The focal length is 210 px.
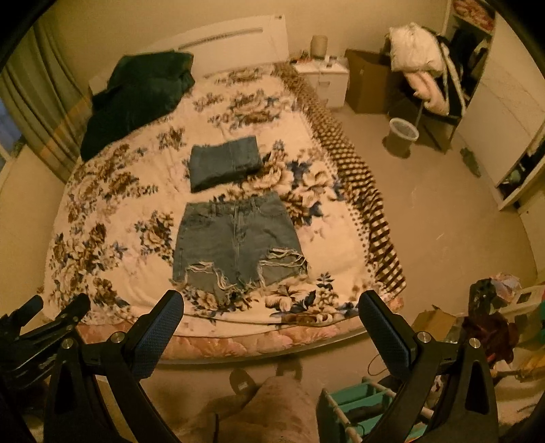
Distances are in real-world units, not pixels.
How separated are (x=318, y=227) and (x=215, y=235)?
334 mm

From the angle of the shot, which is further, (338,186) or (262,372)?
(262,372)

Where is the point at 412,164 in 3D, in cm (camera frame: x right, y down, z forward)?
(119.4, -55.3, 139.7)

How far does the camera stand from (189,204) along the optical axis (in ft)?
2.370

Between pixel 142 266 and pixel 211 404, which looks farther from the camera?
pixel 211 404

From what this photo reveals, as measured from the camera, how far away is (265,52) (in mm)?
1273

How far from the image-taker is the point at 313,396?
0.798 metres

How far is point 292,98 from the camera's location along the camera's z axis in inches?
39.50

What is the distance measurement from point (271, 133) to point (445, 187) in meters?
1.555

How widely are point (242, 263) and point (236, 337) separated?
22.9cm

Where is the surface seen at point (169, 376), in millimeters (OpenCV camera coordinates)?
(-562, 811, 852)

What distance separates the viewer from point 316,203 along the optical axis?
0.688 meters

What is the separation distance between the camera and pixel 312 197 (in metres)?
0.699

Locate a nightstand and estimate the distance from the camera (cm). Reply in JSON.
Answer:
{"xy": [324, 78], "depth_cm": 134.2}

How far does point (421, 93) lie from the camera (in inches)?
38.35

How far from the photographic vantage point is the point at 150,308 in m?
0.588

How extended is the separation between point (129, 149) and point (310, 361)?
1.522 meters

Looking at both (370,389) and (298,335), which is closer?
(298,335)

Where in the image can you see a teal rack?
(360, 402)
